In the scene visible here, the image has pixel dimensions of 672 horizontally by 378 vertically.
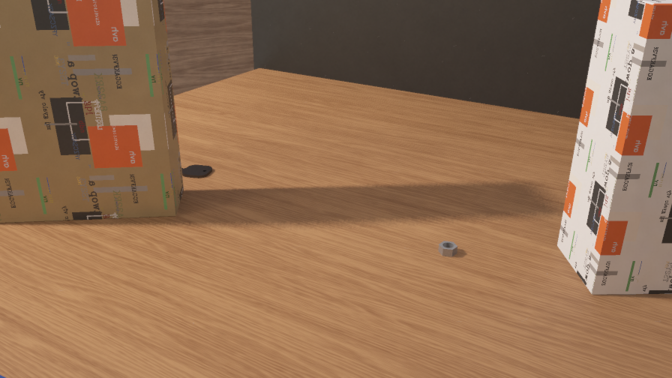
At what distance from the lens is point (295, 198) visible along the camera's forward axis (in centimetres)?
57.7

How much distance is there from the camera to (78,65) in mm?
479

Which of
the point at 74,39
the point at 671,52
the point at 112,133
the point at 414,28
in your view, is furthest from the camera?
the point at 414,28

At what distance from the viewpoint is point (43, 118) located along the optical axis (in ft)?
1.62

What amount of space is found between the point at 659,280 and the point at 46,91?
1.583 ft

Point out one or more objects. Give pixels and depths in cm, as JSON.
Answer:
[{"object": "nut", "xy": [448, 248], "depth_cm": 47.9}, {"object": "key", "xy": [196, 171], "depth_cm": 62.7}]

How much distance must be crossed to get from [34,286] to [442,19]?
0.63 metres

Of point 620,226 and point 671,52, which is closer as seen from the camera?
point 671,52

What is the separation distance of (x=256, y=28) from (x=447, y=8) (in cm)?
33.8

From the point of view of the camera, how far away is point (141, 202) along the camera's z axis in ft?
1.75

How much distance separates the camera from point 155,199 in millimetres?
532

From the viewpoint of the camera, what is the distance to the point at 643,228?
41.3cm

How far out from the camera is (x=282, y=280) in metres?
0.45

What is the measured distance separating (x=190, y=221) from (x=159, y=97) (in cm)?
11.1

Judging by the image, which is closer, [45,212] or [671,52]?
[671,52]

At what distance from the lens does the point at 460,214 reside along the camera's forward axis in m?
0.55

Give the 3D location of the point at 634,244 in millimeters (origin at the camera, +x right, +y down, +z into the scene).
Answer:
(204, 38, 418)

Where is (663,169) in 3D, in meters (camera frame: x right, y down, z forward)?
(0.212, -0.012, 0.395)
